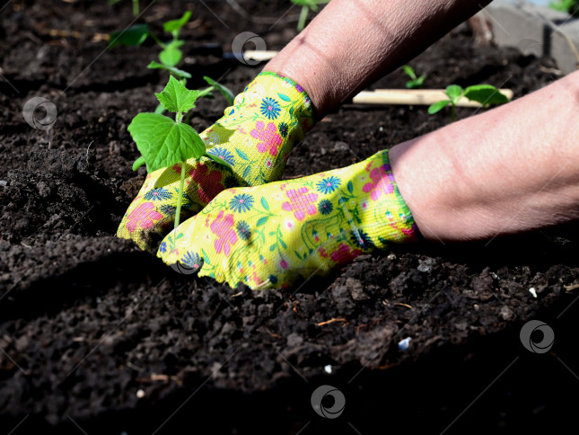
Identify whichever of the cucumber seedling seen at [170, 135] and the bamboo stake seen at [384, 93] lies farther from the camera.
The bamboo stake.
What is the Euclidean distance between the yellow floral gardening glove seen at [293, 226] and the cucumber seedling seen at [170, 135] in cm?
11.5 cm.
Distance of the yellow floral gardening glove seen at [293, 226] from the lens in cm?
65.6 cm.
